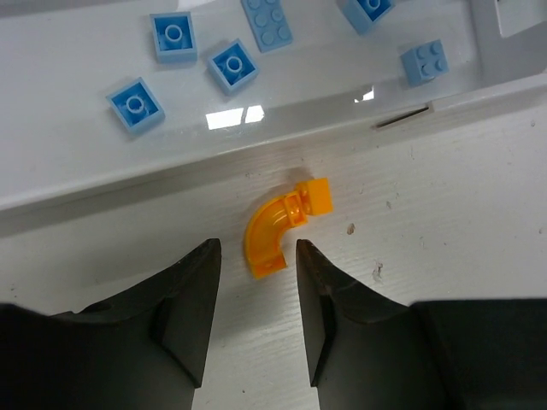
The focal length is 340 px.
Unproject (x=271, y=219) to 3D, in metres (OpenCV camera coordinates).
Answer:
(-0.002, 0.005, 0.154)

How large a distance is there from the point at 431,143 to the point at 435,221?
0.138ft

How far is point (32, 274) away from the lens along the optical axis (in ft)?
0.449

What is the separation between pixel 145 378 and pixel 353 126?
126mm

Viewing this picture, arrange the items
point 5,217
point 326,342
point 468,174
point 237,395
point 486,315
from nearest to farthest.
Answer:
1. point 486,315
2. point 326,342
3. point 5,217
4. point 237,395
5. point 468,174

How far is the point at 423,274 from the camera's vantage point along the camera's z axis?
181 mm

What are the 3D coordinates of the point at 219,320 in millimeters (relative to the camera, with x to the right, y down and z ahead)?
(-26, 52, 156)

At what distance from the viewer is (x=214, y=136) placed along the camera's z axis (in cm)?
14.8

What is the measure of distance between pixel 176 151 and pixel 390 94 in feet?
0.352

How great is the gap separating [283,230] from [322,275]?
0.186 ft

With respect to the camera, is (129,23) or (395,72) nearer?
(129,23)

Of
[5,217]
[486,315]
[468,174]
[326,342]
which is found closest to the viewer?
[486,315]

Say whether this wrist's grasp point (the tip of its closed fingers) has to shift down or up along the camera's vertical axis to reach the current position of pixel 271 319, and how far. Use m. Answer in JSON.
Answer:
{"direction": "down", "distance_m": 0.037}

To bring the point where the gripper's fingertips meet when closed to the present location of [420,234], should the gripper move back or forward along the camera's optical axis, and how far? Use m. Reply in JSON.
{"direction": "forward", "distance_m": 0.030}

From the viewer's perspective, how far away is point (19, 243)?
0.443 feet

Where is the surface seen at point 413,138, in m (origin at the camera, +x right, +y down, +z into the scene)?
(0.073, -0.037, 0.175)

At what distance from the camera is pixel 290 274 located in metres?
0.163

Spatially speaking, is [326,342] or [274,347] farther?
[274,347]

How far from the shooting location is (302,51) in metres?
0.155

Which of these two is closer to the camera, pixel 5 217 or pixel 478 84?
pixel 5 217

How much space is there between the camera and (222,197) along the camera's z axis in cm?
15.4

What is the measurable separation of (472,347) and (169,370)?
6.6 centimetres

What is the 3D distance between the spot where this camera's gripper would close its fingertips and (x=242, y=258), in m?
0.014

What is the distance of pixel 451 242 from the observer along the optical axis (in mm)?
184

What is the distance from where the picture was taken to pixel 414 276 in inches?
7.08

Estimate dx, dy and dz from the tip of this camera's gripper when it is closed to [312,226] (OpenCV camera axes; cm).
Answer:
(2.4, -0.8, 1.5)

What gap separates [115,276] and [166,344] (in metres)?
0.084
